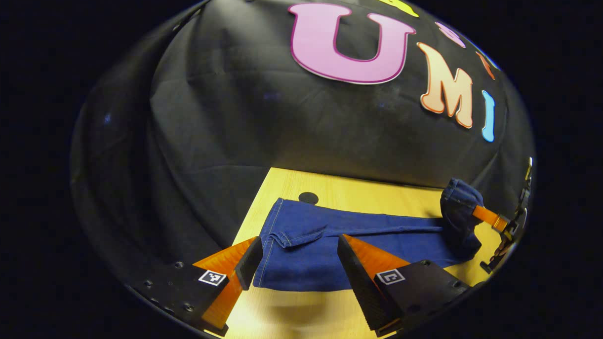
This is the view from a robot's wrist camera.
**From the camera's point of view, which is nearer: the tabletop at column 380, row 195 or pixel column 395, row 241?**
pixel column 395, row 241

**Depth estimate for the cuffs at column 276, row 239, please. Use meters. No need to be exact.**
around 0.28 m

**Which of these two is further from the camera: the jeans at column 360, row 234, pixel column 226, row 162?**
pixel column 226, row 162

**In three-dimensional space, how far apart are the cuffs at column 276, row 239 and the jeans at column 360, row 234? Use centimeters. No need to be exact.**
around 19 cm

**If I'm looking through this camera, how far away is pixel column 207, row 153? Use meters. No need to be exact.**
around 0.47 m

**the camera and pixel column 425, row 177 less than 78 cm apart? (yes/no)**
yes

